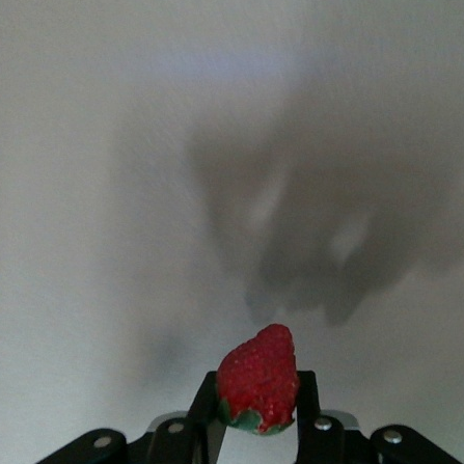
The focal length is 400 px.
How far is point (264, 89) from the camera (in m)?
0.14
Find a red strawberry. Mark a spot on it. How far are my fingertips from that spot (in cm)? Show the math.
Where the fingertips would meet: at (260, 391), depth ≈ 16.4 cm
Red strawberry: at (257, 376), depth ≈ 13.3 cm
Ahead = object depth - fingertip depth = 13.3 - 16.4 = -3.1 cm
Right of the fingertips ≈ 0.1 cm
Down from the fingertips ≈ -1.6 cm
Distance = √(ahead² + right² + down²) = √((-3.1)² + 0.1² + (-1.6)²) = 3.5 cm
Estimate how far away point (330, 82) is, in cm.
13.4
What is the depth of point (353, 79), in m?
0.13
